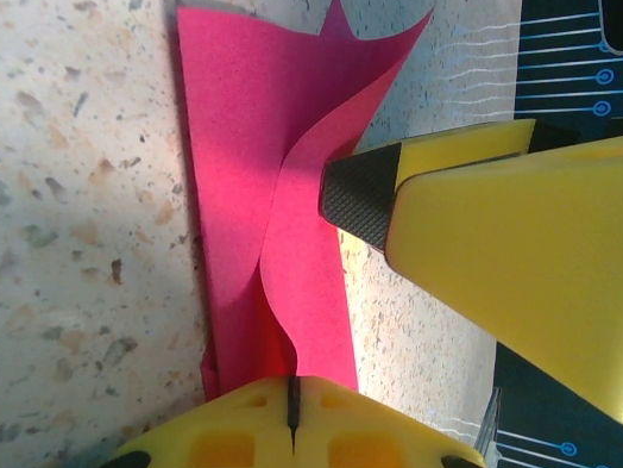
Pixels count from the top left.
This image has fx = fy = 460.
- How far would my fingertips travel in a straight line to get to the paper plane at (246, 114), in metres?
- ~0.057 m.
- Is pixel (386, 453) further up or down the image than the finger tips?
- Down.
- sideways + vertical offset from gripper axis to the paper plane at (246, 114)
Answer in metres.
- 0.009 m to the left, 0.053 m up.
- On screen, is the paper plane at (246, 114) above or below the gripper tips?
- Above.
